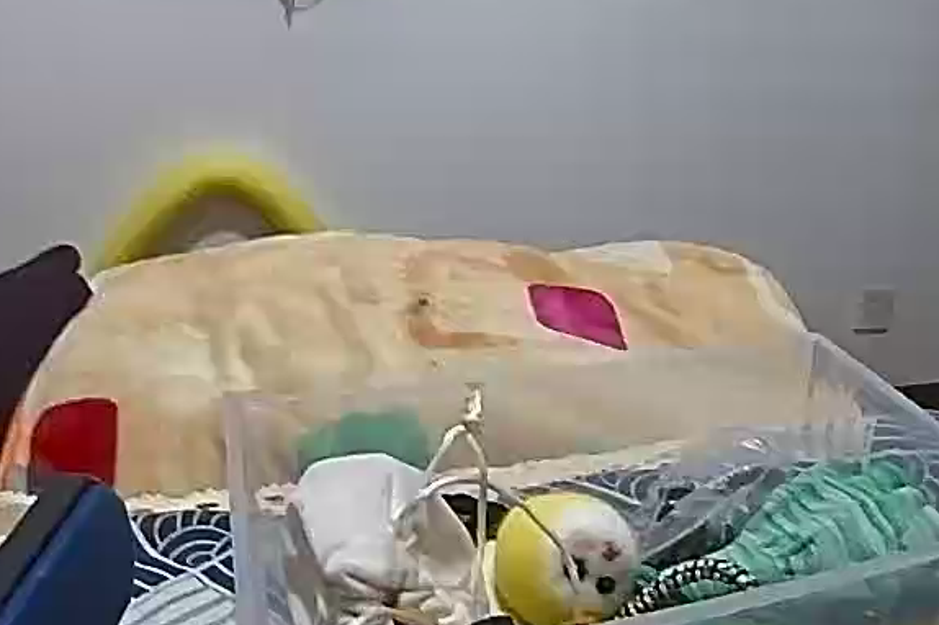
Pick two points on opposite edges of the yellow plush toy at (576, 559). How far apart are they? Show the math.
Actual span ≈ 4.7 cm
Edge pixels: (492, 563), (637, 557)
Apparent span = √((637 − 492)² + (563 − 557)²) = 145 px
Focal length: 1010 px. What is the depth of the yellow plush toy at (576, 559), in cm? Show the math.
Depth = focal length × actual span ÷ apparent span = 1010 × 4.7 ÷ 145 = 32.7 cm
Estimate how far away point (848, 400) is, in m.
0.408
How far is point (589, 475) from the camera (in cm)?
43.4
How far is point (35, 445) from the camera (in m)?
0.654
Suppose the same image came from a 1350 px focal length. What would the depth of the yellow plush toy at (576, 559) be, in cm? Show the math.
Depth = focal length × actual span ÷ apparent span = 1350 × 4.7 ÷ 145 = 43.8 cm
